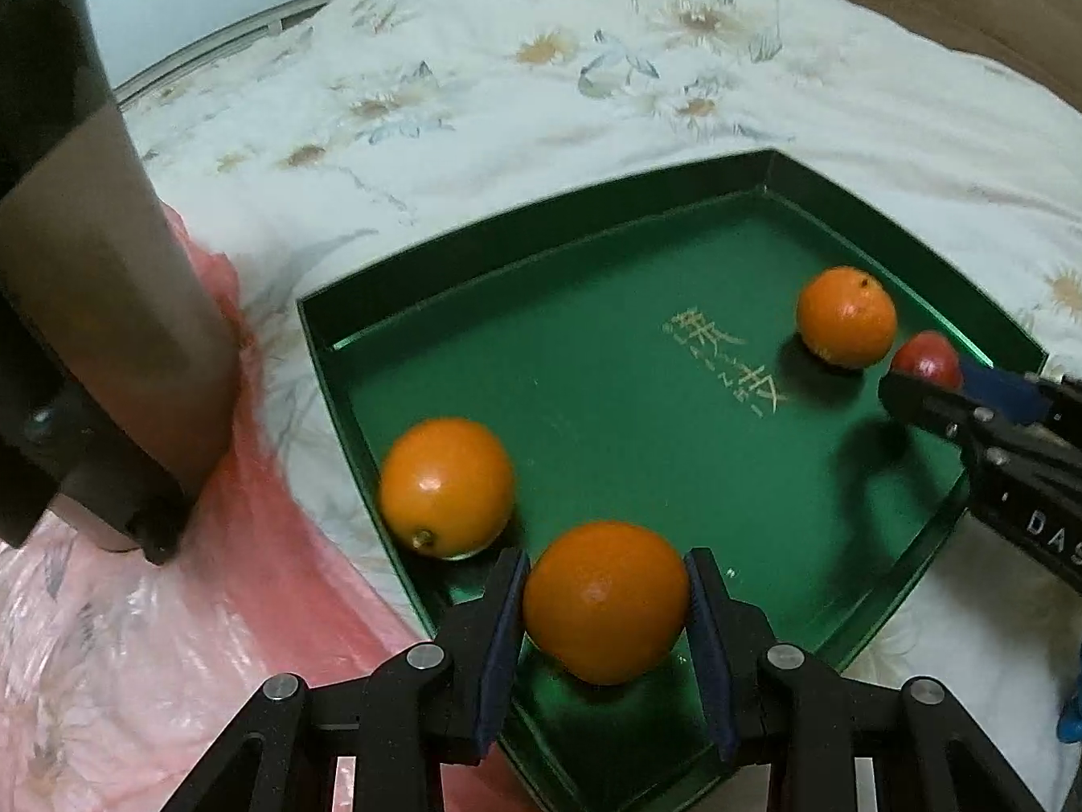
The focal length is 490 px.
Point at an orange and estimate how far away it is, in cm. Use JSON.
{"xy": [605, 595], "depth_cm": 9.6}
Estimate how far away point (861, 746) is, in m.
0.06
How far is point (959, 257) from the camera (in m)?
0.26
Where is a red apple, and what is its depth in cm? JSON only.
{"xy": [927, 355], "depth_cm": 15.5}
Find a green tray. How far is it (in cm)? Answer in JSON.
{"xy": [614, 326], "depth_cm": 20.9}
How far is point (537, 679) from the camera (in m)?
0.13
